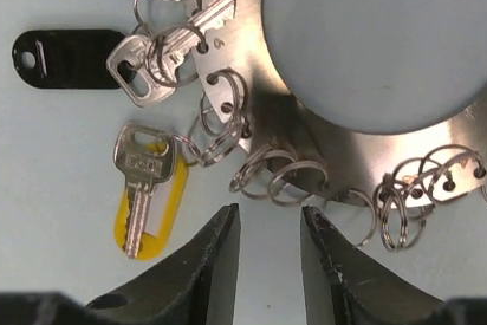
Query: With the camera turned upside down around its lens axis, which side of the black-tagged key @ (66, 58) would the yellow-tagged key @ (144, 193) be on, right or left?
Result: left
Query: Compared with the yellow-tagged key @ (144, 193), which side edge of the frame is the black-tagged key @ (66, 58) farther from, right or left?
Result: right
